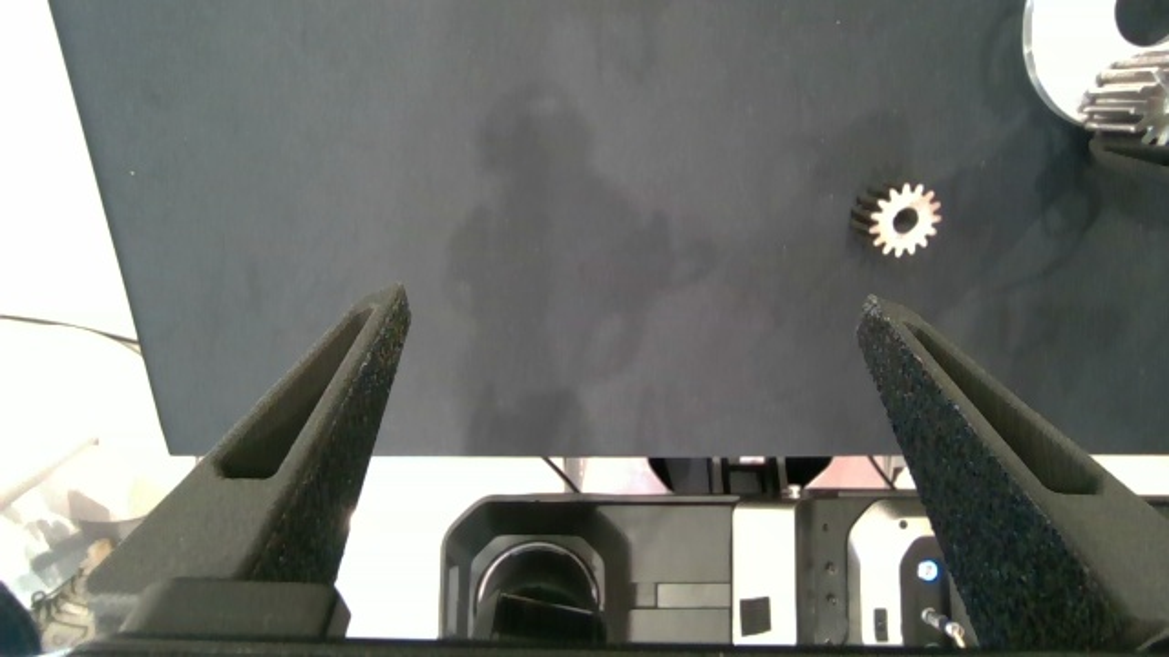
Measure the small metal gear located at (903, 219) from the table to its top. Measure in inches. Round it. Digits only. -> 1
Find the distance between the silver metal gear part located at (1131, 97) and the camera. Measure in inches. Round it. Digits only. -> 13
